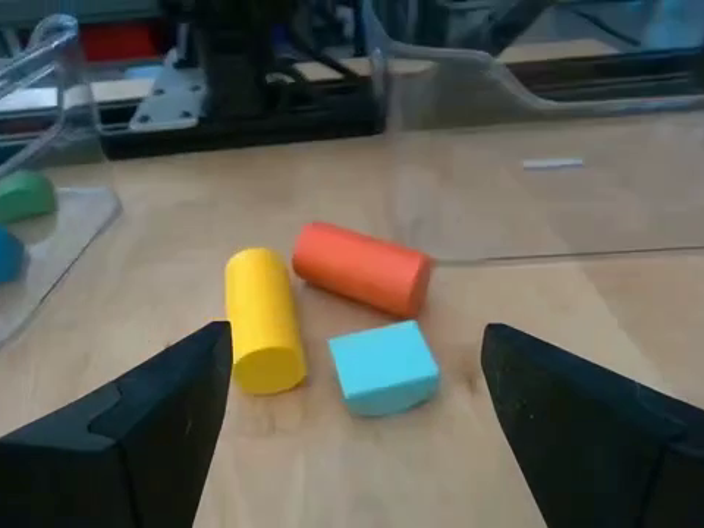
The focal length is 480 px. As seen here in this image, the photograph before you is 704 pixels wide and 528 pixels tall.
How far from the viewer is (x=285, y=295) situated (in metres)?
0.200

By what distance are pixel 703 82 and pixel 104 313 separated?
1.470 feet

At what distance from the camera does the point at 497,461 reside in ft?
0.549

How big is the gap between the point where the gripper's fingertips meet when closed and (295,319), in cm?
8.9

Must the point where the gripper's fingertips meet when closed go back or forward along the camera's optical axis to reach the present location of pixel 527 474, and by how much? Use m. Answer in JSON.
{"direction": "back", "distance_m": 0.018}

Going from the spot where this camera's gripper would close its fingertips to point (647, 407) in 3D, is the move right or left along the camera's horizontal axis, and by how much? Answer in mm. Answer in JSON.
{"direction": "right", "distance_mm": 39}

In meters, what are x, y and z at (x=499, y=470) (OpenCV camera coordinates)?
(0.050, 0.070, 0.165)

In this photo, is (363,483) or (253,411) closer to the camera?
(363,483)

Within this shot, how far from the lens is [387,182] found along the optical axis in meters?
0.312

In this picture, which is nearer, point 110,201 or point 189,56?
point 110,201

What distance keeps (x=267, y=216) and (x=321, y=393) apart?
5.21 inches

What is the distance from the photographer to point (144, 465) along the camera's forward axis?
61 millimetres

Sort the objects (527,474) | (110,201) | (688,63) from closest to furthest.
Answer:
(527,474) < (110,201) < (688,63)

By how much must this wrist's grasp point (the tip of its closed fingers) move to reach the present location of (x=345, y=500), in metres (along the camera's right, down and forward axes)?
(-0.004, 0.059, 0.047)

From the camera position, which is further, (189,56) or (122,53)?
(122,53)

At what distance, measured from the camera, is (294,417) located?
0.181 metres

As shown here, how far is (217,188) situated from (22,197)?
0.120 m

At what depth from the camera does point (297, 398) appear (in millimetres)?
187

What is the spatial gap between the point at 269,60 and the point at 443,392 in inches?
10.42

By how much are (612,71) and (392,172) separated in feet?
0.695

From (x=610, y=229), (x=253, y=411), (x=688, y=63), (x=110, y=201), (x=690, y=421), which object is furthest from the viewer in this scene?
(x=688, y=63)

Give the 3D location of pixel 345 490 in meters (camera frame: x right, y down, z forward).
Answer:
(-0.003, 0.077, 0.160)

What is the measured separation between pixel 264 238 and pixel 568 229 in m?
0.162

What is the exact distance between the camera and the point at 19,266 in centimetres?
25.0

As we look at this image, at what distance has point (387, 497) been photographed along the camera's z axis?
0.158 metres

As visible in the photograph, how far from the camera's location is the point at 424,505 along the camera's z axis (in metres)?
0.156

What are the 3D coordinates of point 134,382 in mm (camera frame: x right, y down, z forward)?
(-35, 19, 74)
